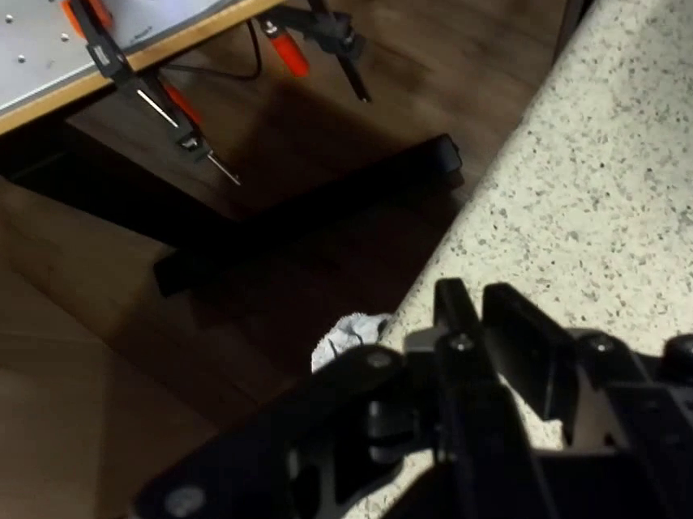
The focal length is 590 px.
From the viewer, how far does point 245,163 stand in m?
1.342

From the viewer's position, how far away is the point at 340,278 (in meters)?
1.233

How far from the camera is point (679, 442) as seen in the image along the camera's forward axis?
87mm

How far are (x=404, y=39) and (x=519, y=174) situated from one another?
106.4 cm

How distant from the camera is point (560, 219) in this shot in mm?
343

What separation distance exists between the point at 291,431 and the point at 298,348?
3.748 ft

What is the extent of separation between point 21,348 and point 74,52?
609 millimetres

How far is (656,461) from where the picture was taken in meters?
0.083

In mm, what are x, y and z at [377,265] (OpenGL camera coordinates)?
(65, -12, -1223)

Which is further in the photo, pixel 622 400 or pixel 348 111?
pixel 348 111

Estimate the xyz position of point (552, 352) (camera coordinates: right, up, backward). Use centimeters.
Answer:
(4.3, -2.0, -12.3)

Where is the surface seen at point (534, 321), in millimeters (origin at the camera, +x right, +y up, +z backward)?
(44, -15, -138)

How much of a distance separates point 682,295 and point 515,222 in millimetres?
100

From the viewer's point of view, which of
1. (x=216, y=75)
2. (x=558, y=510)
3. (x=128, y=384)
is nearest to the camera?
(x=558, y=510)

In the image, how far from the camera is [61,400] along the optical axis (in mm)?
854

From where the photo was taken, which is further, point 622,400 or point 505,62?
point 505,62

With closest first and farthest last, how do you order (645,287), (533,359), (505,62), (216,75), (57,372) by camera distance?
1. (533,359)
2. (645,287)
3. (57,372)
4. (505,62)
5. (216,75)

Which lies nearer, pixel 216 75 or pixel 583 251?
pixel 583 251

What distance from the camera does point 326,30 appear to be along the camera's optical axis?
52.9 cm

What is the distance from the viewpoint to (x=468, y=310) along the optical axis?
14.5cm

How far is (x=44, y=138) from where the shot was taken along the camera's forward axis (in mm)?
643

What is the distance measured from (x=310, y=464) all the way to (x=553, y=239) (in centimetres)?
27.8

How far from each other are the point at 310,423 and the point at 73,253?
1408 mm
